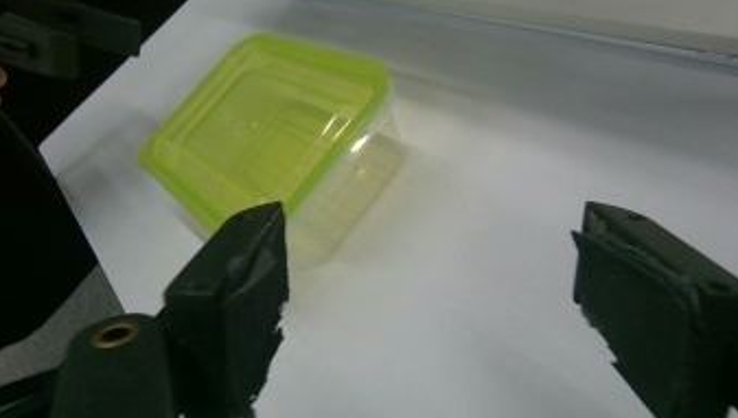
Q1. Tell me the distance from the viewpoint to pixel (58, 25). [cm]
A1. 31.4 centimetres.

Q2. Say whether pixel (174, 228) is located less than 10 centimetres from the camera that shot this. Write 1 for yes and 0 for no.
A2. 0

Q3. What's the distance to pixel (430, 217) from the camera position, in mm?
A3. 228 millimetres.

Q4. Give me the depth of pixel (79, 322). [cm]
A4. 141.5 centimetres.

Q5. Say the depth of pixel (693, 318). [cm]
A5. 6.5 centimetres.

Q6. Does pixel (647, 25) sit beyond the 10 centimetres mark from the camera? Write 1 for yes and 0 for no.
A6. 1

